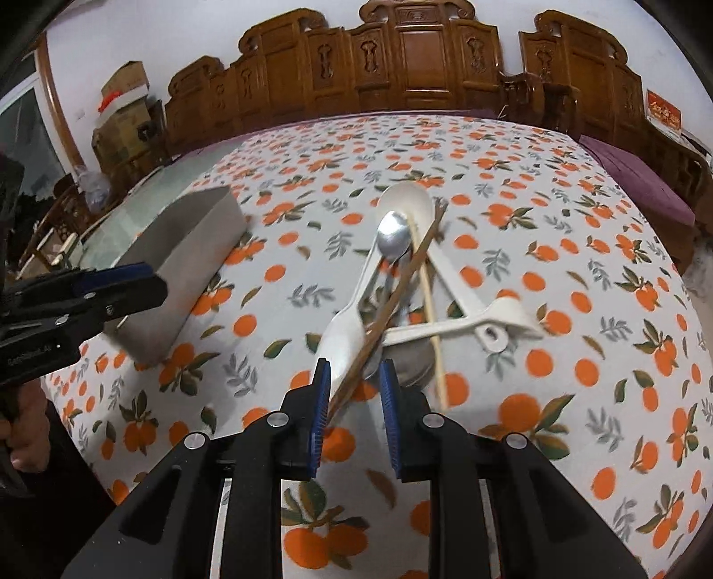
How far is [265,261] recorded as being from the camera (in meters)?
0.251

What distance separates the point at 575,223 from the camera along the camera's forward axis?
21.8 centimetres

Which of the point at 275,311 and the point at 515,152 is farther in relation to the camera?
the point at 515,152

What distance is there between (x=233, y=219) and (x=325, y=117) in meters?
1.161

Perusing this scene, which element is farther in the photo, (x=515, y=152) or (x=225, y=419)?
(x=515, y=152)

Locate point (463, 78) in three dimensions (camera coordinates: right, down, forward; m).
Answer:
(0.471, -0.963, 0.824)

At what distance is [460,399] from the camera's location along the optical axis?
14.2cm

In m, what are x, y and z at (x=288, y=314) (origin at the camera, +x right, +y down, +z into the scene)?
(-0.050, 0.011, 0.204)

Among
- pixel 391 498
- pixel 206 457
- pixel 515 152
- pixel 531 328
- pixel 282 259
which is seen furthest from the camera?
pixel 515 152

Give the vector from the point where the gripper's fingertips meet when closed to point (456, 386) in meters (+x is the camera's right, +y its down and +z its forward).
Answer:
(0.058, 0.014, 0.018)

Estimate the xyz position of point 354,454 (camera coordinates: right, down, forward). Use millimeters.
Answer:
(0, 84, 132)

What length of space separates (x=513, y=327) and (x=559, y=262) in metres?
0.092

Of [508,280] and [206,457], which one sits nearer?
[206,457]

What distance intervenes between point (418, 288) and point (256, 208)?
24.6cm

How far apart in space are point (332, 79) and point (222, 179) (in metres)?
0.997

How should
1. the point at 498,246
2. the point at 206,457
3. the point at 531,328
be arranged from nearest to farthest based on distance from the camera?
1. the point at 206,457
2. the point at 531,328
3. the point at 498,246

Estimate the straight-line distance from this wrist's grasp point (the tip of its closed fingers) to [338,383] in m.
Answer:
0.026

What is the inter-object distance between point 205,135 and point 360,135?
1.523 metres

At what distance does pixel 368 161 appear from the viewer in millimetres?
364

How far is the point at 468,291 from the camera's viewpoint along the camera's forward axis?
0.539 ft

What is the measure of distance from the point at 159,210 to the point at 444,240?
57.4 cm

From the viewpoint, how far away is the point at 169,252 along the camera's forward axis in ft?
1.000

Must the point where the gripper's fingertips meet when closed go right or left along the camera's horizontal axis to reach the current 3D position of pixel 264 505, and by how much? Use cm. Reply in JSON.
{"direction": "left", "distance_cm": 2.1}

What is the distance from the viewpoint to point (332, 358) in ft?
0.513

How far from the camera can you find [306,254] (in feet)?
0.810

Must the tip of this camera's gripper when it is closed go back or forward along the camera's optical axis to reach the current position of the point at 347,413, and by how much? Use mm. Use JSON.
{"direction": "forward", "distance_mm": 19}

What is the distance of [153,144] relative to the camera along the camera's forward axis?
4.224 ft
